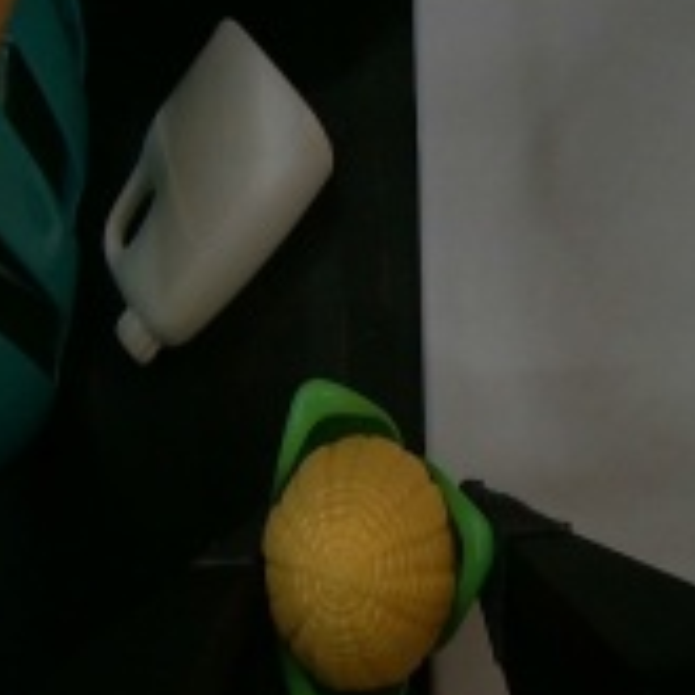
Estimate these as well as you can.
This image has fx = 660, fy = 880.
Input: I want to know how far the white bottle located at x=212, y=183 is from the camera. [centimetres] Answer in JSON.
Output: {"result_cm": 17.4}
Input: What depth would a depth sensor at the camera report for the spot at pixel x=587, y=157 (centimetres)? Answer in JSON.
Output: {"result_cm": 18.8}
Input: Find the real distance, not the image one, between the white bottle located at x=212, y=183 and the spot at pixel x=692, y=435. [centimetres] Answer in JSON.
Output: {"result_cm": 13.6}
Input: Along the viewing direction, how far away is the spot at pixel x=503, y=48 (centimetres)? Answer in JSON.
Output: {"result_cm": 19.6}
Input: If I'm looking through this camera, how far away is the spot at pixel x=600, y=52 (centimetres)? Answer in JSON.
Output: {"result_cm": 19.3}
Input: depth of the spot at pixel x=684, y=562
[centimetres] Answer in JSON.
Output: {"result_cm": 16.7}
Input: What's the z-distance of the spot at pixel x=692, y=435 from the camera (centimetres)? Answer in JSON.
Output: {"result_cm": 17.3}
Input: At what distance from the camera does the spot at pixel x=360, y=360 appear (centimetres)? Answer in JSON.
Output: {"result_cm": 18.4}
